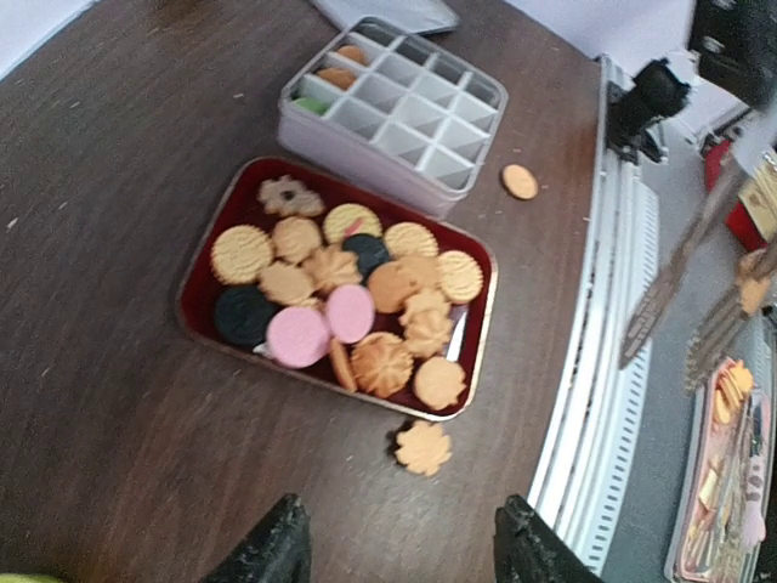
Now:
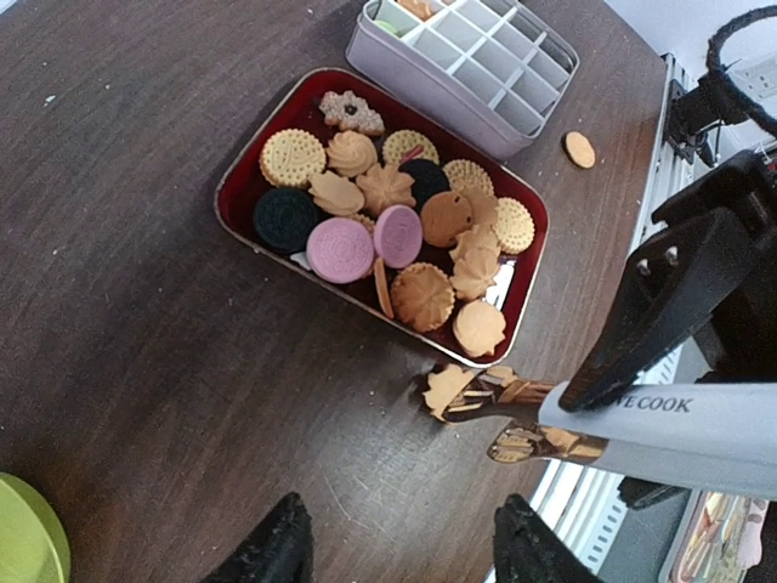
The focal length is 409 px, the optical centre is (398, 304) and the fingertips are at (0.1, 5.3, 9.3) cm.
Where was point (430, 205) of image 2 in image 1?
[375, 277]
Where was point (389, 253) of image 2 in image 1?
[342, 331]
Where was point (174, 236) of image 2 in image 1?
[147, 345]
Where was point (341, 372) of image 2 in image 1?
[319, 444]
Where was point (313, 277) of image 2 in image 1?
[277, 367]
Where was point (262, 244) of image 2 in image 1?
[226, 343]
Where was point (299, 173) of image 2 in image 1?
[248, 269]
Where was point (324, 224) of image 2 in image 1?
[279, 315]
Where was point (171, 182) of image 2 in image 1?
[137, 294]
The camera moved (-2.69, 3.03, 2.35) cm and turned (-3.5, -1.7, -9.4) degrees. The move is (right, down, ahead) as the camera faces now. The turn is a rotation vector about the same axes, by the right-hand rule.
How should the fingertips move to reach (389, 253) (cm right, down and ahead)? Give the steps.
In image 1: (342, 331)
Lens distortion: small
With the camera's turn undone = (342, 331) rotated by (3.5, 1.7, 9.4) degrees = (353, 298)
Disparity in y = 298 − 253 = 45 px
Pixels from centre = 298 − 304 = -6 px
Depth = (focal length × move down − pixels from centre × move ahead) ÷ disparity = (409 × 3.03 − (-6) × 2.35) ÷ 45 = (1239.27 − (-14.1)) ÷ 45 = 1253.37 ÷ 45 = 27.9 cm
Right of the camera = (x − centre x) × depth ÷ focal length = (389 − 398) × 27.9 ÷ 409 = -0.6 cm
Down from the camera = (y − centre y) × depth ÷ focal length = (253 − 304) × 27.9 ÷ 409 = -3.5 cm
Offset = (right, down, depth) − fingertips = (-0.6, -3.5, 27.9) − (0.1, 5.3, 9.3) = (-0.7, -8.8, 18.6) cm
If I closed now, would that point be between the fingertips? no
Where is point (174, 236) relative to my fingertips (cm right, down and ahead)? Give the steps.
In image 1: (147, 345)
Lens distortion: too large to triangulate
Estimated depth ≈ 24.9 cm
Right of the camera ≈ -15.4 cm
Down from the camera ≈ -4.6 cm
Offset = (right, down, depth) − fingertips = (-15.4, -4.6, 24.9) − (0.1, 5.3, 9.3) = (-15.5, -9.9, 15.6) cm
If I closed now, would that point be between the fingertips? no
